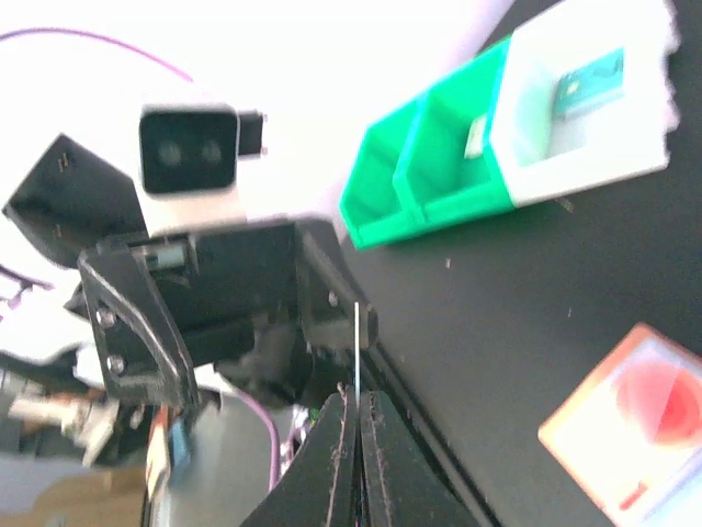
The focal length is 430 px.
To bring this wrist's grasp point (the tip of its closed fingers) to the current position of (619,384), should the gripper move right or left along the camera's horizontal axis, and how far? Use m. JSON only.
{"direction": "right", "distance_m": 0.174}

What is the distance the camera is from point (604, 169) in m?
0.333

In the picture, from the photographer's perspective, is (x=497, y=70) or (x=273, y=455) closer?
(x=497, y=70)

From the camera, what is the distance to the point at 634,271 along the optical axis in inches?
12.15

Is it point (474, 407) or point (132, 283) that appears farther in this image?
point (474, 407)

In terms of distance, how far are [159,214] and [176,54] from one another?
0.486 metres

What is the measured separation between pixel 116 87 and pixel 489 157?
1.633ft

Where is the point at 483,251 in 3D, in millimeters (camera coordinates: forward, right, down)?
(439, 140, -13)

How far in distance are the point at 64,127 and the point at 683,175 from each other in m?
0.693

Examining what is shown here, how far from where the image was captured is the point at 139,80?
0.579 meters

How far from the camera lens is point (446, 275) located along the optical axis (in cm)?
46.5

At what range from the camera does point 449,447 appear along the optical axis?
36.1cm

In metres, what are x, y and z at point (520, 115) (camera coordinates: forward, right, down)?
(0.398, 0.162, -0.139)

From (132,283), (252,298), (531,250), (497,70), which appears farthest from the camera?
(497,70)

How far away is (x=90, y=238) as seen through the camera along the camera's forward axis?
0.243 m

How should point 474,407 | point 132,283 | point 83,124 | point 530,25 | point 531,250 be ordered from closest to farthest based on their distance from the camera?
point 132,283 → point 474,407 → point 531,250 → point 530,25 → point 83,124

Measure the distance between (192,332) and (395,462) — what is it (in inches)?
6.59

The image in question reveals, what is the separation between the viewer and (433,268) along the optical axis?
48.9cm

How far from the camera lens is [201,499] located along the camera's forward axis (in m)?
0.669

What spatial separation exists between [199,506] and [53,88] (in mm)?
636

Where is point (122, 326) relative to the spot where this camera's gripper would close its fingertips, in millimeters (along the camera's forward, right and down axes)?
(82, -96, -8)

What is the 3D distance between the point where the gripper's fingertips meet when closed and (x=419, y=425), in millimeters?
329

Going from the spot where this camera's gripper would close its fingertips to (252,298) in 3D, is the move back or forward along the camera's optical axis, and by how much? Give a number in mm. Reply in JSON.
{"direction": "forward", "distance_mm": 130}

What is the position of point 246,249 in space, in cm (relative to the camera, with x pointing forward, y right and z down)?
(21.4, -5.0, -0.7)

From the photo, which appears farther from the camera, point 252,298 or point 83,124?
point 83,124

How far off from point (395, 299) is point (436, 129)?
0.690 ft

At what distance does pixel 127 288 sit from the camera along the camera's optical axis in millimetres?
159
